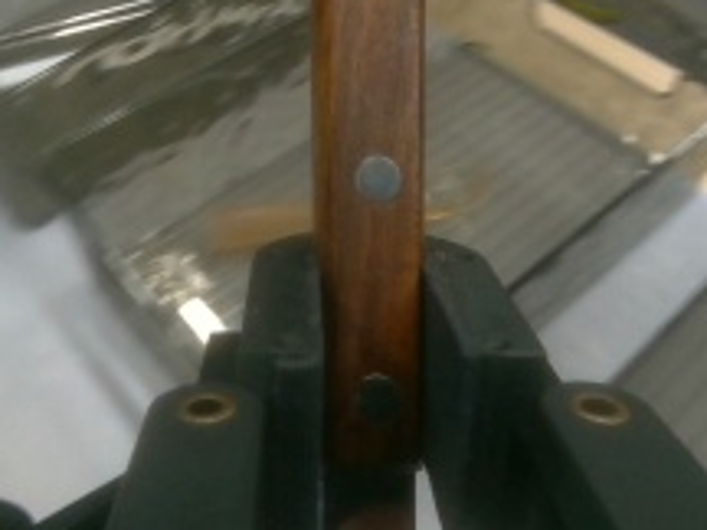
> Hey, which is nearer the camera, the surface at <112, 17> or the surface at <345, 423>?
surface at <345, 423>
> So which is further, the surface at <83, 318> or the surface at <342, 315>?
surface at <83, 318>
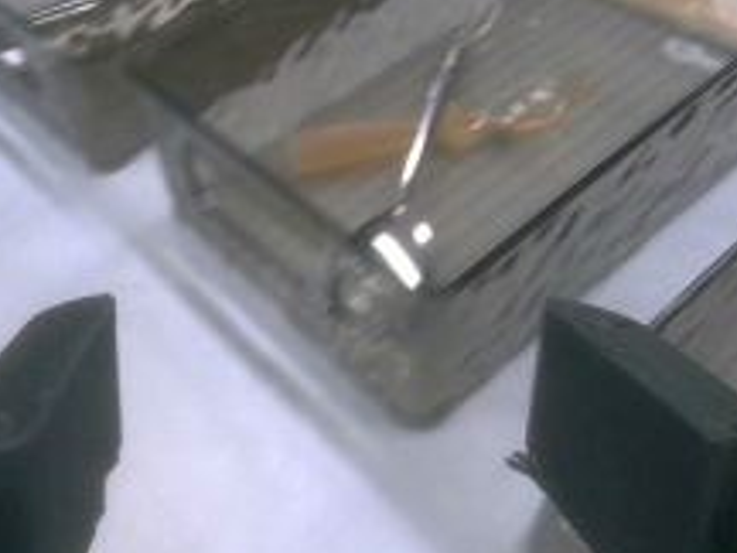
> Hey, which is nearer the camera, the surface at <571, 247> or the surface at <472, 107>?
surface at <571, 247>
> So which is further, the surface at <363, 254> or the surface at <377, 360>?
surface at <377, 360>
